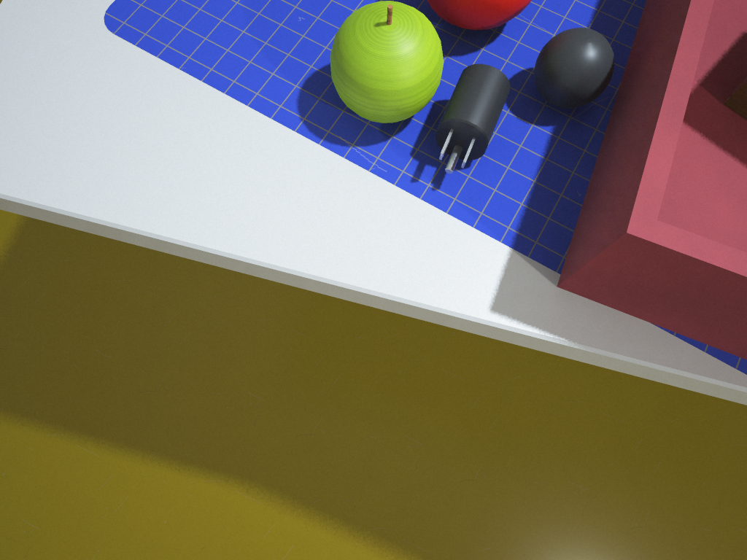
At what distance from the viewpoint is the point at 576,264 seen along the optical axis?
9.83 inches

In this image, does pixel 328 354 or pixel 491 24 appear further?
pixel 328 354

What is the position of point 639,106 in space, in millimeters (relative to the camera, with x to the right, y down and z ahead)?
(133, -87, 250)

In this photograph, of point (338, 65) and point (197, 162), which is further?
point (197, 162)

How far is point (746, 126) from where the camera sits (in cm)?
30.0

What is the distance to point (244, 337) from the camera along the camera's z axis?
899 mm

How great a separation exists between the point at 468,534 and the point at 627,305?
0.68m

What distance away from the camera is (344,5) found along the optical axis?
32.5cm

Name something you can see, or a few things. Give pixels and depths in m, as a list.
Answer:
- charger (472, 114): 0.261 m

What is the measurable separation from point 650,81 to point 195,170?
246 millimetres

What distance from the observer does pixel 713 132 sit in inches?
11.73

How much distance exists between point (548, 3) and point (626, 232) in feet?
0.69

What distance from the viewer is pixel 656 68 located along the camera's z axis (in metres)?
0.25

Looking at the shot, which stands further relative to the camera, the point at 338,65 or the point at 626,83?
the point at 626,83

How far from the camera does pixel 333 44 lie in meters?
0.27

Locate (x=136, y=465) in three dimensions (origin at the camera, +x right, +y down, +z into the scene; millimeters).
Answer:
(-395, 309, 831)

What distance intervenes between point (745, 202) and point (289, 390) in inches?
28.66

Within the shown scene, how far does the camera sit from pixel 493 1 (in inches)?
10.92
